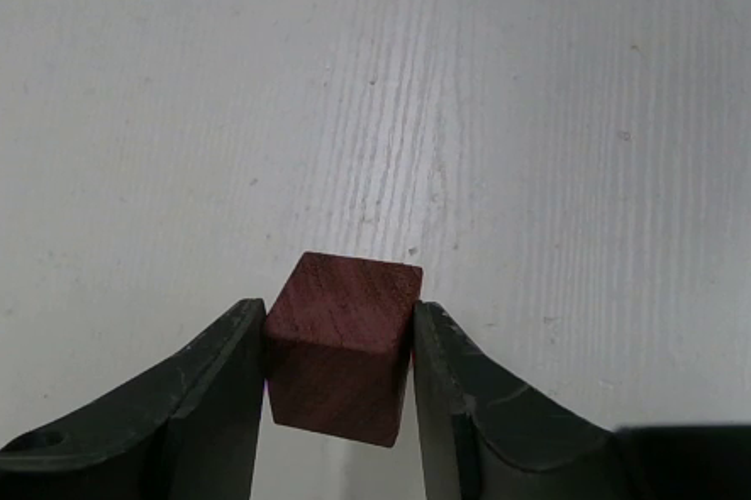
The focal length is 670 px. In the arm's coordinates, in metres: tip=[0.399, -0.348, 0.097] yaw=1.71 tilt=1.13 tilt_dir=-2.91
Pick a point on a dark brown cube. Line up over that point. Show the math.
Dark brown cube: at (346, 311)
Spot straight below the gripper: (336, 317)
Offset right in the image ~ 0.004 m
Offset up in the image ~ 0.000 m
Image right, in the arm's axes = (cos(yaw), sin(yaw)) = (cos(1.71), sin(1.71)) = (-0.139, 0.990)
Image up, in the arm's axes = (-sin(yaw), cos(yaw)) = (-0.990, -0.139)
Move = offset right * image right + offset up * image up = 0.004 * (-0.139, 0.990) + 0.000 * (-0.990, -0.139) = (-0.001, 0.004) m
New position = tip + move = (0.399, -0.348) + (-0.001, 0.004) = (0.398, -0.344) m
Length of the move = sqrt((-0.001)**2 + 0.004**2) = 0.004 m
Lined up before the move (within 0.02 m)? 0.004 < 0.02, so yes
